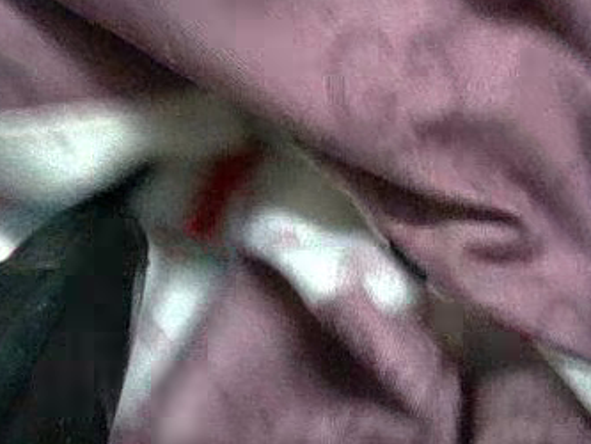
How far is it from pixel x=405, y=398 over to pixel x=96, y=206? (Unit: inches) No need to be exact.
2 in

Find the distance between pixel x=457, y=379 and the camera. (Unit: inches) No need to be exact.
4 in

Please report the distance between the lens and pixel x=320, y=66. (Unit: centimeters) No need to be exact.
8 cm

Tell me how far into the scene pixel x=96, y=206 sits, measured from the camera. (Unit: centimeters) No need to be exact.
8 cm

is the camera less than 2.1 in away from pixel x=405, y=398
No

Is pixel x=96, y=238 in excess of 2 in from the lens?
Yes

